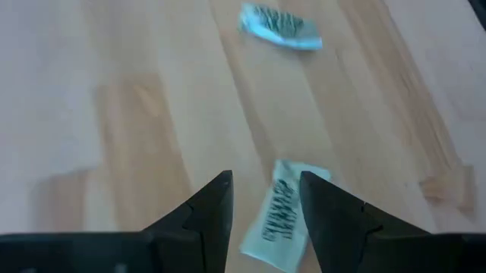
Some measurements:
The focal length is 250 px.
### What two moves in the plane normal to the approach direction would put the TCP in line with the crinkled green-and-white wrapper at (281, 27)? Reply in plain English.
Aligning the claw with the crinkled green-and-white wrapper at (281, 27) in the tool frame takes 1 in to the right and 3 in up.

### How much approach distance remains between the fingertips and the crinkled green-and-white wrapper at (281, 27)? Reply in plain English.
Along where the gripper points, the separation between its tips and the crinkled green-and-white wrapper at (281, 27) is 3 in.

